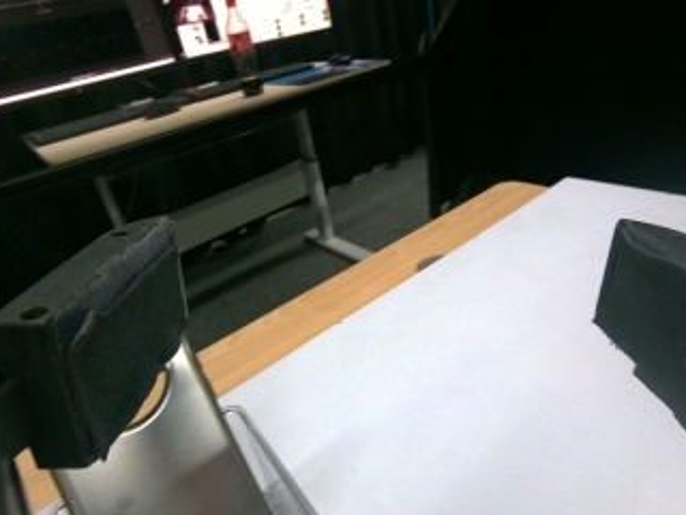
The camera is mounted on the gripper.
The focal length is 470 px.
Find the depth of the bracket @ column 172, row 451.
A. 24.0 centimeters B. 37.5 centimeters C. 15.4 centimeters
A.
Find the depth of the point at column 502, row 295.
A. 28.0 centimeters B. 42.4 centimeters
B.
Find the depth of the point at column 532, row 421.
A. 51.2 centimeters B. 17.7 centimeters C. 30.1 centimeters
C.
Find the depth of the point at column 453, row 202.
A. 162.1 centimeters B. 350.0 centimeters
A.
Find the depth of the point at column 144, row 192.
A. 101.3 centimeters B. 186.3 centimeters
B.
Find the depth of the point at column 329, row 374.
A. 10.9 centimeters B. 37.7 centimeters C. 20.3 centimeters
B.
